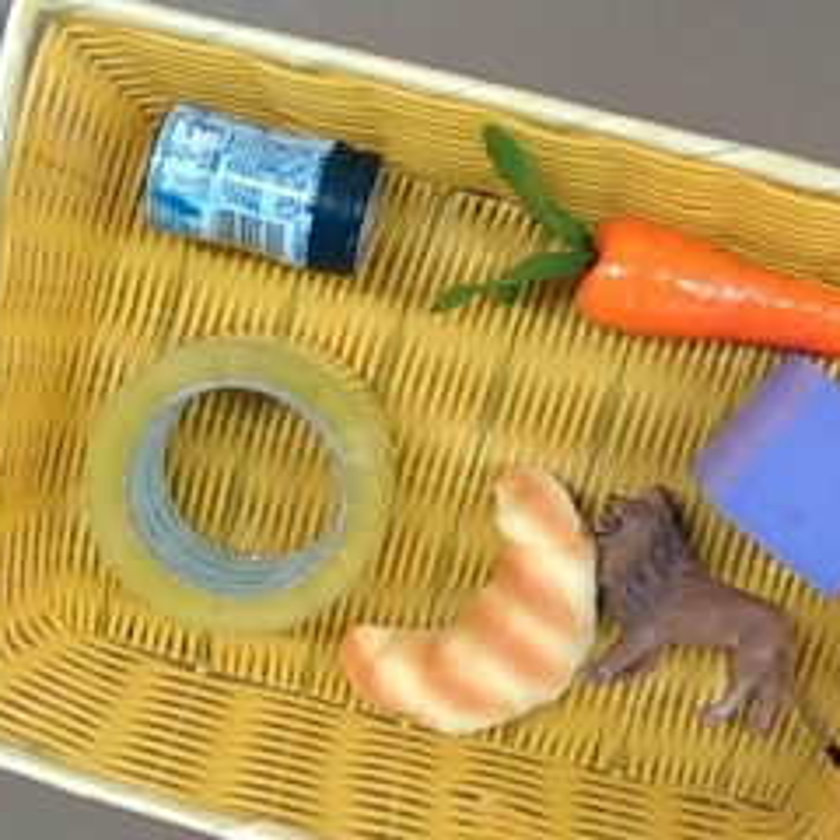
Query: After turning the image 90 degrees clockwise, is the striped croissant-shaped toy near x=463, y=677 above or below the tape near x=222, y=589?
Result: below
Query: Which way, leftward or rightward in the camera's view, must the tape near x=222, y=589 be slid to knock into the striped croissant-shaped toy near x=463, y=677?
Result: rightward
